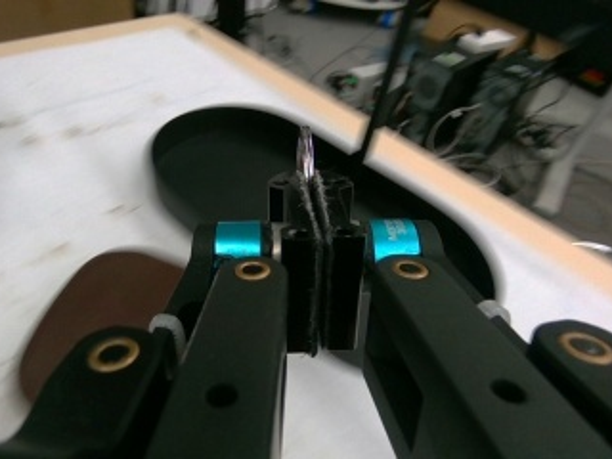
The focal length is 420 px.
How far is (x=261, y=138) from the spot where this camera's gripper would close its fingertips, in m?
0.31

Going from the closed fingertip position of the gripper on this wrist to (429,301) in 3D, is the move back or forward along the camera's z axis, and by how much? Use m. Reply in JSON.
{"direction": "back", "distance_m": 0.045}

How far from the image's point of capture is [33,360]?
0.640ft

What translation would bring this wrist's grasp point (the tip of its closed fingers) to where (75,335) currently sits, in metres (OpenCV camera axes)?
(-0.120, 0.049, 0.095)

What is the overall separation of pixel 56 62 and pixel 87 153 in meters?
0.20

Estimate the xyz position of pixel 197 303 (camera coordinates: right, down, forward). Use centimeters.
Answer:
(-2.0, 1.4, 7.6)

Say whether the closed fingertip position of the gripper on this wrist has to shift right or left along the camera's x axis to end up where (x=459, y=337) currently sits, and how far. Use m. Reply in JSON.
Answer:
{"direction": "right", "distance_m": 0.022}

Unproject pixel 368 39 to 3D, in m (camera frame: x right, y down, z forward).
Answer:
(0.362, -1.123, 2.478)

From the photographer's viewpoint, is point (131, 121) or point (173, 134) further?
point (131, 121)

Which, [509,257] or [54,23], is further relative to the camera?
[54,23]

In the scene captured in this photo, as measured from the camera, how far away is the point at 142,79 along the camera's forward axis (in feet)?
1.53

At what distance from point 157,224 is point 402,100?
4.758ft

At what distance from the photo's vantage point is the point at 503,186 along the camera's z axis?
1.62 m

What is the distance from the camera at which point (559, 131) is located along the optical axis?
1876mm

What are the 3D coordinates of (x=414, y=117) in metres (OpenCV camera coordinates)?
(0.401, -0.419, 1.589)

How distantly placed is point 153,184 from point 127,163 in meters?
0.06

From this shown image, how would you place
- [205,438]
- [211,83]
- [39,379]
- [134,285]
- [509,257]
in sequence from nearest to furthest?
1. [205,438]
2. [39,379]
3. [134,285]
4. [509,257]
5. [211,83]

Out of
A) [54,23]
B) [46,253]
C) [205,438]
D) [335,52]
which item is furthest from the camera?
[335,52]

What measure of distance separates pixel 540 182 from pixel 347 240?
180.9 centimetres

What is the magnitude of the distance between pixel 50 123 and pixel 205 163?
161mm

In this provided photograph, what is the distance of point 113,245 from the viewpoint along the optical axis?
0.946 feet

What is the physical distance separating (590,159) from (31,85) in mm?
2121

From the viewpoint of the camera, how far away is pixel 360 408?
23.8 centimetres

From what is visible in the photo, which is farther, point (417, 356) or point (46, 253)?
point (46, 253)

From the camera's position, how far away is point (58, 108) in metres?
0.40

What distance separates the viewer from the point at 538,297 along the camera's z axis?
0.32 metres

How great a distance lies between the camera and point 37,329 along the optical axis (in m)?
0.21
